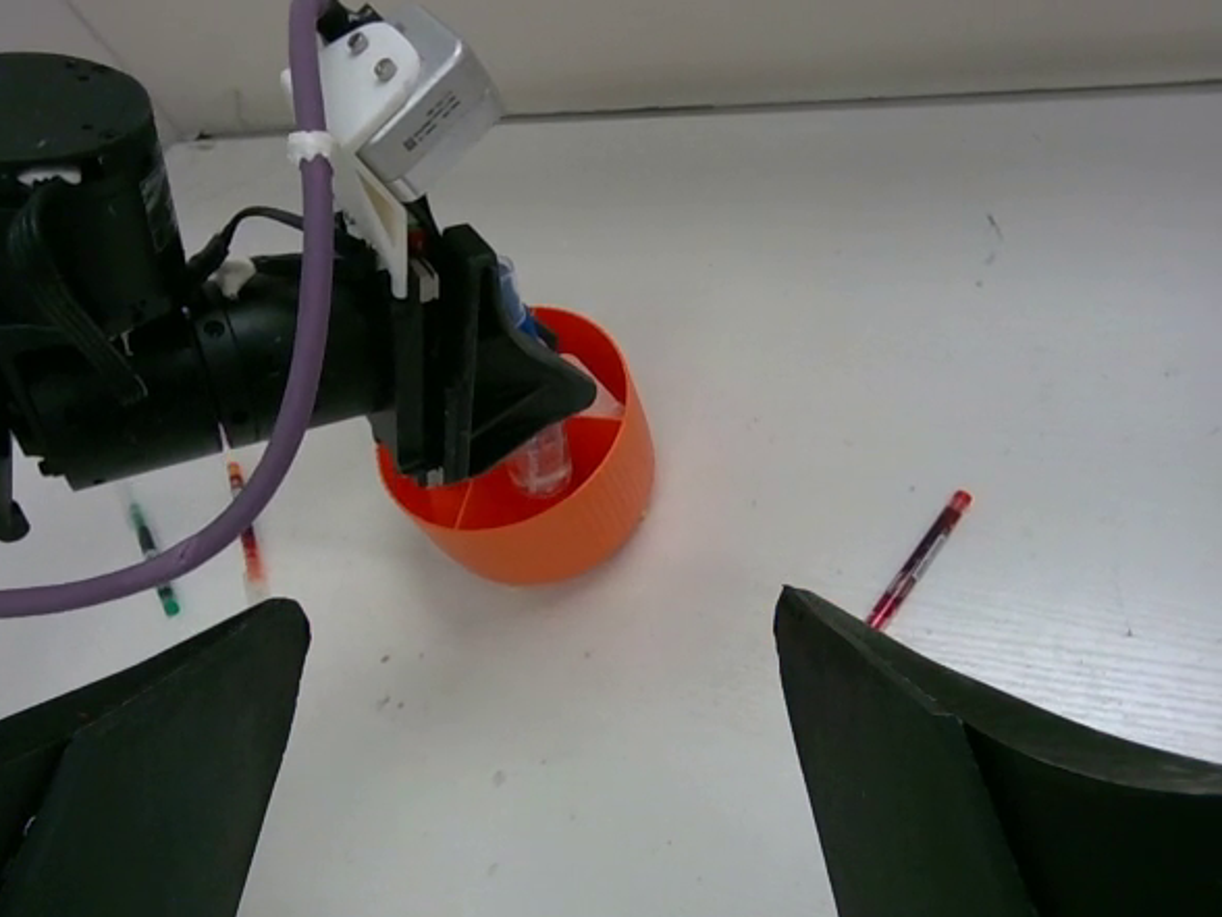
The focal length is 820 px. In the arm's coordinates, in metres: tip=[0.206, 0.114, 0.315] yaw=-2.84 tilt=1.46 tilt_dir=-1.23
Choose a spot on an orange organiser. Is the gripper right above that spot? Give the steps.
Orange organiser: at (514, 539)
Where the gripper would land: (743, 871)
Error right in the picture ≈ -0.088 m
Error up in the picture ≈ 0.148 m
Picture right, in the arm's axes = (cos(yaw), sin(yaw)) = (cos(-2.84), sin(-2.84)) = (-0.955, -0.297)
Picture up, in the arm's axes = (-sin(yaw), cos(yaw)) = (0.297, -0.955)
Move = error right × picture right + error up × picture up = -0.088 × (-0.955, -0.297) + 0.148 × (0.297, -0.955) = (0.128, -0.115) m
Target = tip + move = (0.206, 0.114) + (0.128, -0.115) = (0.334, -0.001) m
Length of the move = √(0.128² + (-0.115)²) = 0.172 m
Lined up (within 0.02 m)? 0.172 ≥ 0.02, so no
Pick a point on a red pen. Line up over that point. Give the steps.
Red pen: at (963, 500)
Where the gripper would land: (743, 871)
Error right in the picture ≈ 0.139 m
Error up in the picture ≈ 0.176 m
Picture right, in the arm's axes = (cos(yaw), sin(yaw)) = (cos(-2.84), sin(-2.84)) = (-0.955, -0.297)
Picture up, in the arm's axes = (-sin(yaw), cos(yaw)) = (0.297, -0.955)
Move = error right × picture right + error up × picture up = 0.139 × (-0.955, -0.297) + 0.176 × (0.297, -0.955) = (-0.080, -0.209) m
Target = tip + move = (0.206, 0.114) + (-0.080, -0.209) = (0.126, -0.095) m
Length of the move = √((-0.080)² + (-0.209)²) = 0.224 m
Lined up to begin with (within 0.02 m)? 0.224 ≥ 0.02, so no
